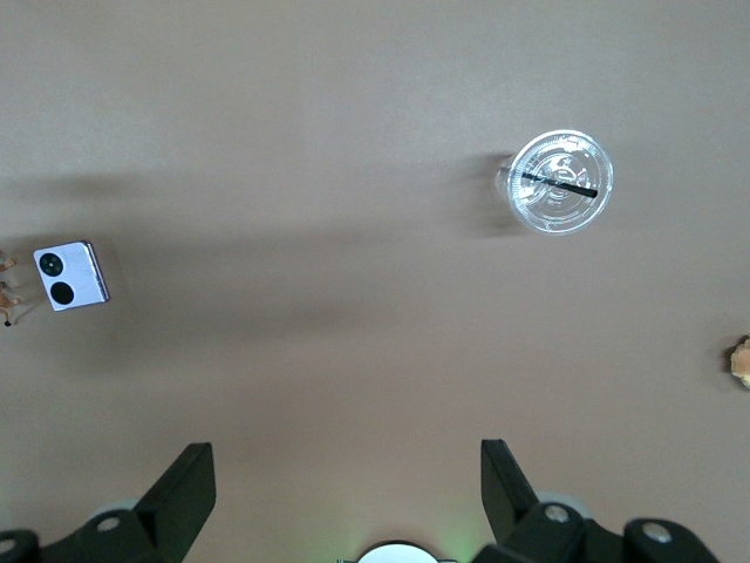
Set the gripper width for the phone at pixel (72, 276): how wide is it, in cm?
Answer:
8 centimetres
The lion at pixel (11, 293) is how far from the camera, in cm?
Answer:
63 centimetres
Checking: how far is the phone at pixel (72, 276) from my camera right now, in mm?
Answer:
596 millimetres
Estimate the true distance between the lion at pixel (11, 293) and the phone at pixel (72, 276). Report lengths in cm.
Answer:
11 centimetres
